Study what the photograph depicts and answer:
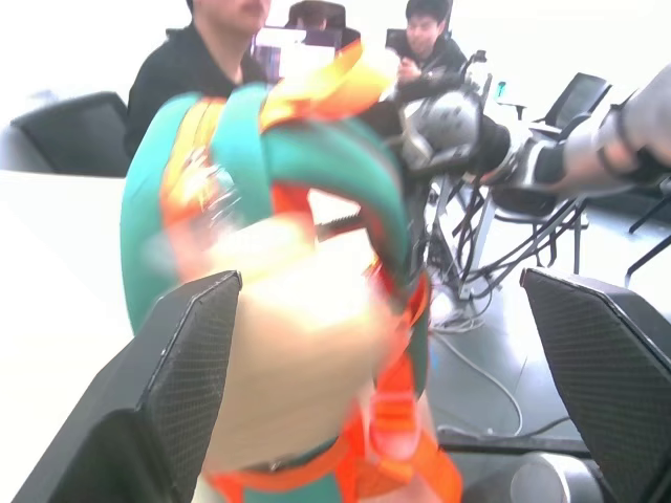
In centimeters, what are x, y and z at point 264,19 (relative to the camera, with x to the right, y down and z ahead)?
(-15.6, -51.5, 90.0)

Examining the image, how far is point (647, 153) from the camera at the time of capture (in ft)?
0.98

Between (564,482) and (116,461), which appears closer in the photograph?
(116,461)

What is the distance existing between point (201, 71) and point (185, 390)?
0.97 m

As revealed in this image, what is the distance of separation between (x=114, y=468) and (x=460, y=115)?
0.966 feet

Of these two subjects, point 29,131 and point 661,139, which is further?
point 29,131

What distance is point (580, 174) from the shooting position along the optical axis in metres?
0.35

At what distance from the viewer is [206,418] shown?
6.9 centimetres

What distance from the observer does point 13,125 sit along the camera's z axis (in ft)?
2.74

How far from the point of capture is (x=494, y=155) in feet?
1.14

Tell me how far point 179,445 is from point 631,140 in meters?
0.36

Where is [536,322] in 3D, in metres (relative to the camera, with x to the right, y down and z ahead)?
(0.047, 0.016, 0.096)

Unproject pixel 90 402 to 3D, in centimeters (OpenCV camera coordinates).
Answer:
(-3.4, 2.1, 5.7)

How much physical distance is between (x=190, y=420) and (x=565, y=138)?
40.7 cm

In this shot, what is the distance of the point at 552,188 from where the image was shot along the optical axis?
0.38 m

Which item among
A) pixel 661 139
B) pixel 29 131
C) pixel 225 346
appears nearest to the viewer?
pixel 225 346

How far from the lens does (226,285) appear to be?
91 mm

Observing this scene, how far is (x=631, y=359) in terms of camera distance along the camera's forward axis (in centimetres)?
6.6

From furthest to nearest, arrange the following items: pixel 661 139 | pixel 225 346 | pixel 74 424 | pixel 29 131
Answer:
pixel 29 131 → pixel 661 139 → pixel 225 346 → pixel 74 424

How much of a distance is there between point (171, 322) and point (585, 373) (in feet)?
0.25

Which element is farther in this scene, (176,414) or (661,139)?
(661,139)

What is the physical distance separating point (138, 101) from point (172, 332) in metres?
0.94

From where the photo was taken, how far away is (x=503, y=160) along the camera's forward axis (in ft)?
1.18
